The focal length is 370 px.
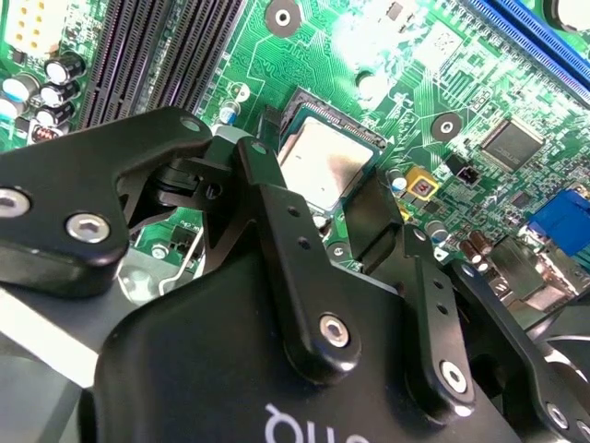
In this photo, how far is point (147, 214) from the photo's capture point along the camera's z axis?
107 mm

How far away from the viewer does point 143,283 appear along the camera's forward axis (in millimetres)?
199

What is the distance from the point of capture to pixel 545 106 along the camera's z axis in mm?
140

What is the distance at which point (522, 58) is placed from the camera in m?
0.129

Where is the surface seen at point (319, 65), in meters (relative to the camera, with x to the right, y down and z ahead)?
(0.009, -0.055, 0.130)

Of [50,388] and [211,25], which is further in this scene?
[50,388]

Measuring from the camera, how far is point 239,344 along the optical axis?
0.063 metres

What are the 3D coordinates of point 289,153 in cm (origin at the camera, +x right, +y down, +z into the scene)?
(-0.2, -2.6, 14.4)

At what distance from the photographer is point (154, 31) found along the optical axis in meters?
0.118

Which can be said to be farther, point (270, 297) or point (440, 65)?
point (440, 65)

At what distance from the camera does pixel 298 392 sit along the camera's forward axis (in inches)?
2.41

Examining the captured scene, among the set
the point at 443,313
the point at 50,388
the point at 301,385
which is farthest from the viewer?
the point at 50,388

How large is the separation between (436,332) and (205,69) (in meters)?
0.110

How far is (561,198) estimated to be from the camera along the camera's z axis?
0.161m

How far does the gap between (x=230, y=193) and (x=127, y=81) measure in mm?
59

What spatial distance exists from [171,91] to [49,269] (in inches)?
3.58

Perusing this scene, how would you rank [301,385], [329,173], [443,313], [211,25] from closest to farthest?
[301,385] < [443,313] < [211,25] < [329,173]

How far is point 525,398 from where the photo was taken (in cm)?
9.1

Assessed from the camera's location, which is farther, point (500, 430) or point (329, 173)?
point (329, 173)

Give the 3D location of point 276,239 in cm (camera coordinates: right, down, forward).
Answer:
(-0.4, 0.4, 8.1)

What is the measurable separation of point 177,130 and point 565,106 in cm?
14.4

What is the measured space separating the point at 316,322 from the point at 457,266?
8.0 centimetres

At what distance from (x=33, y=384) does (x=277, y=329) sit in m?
0.215
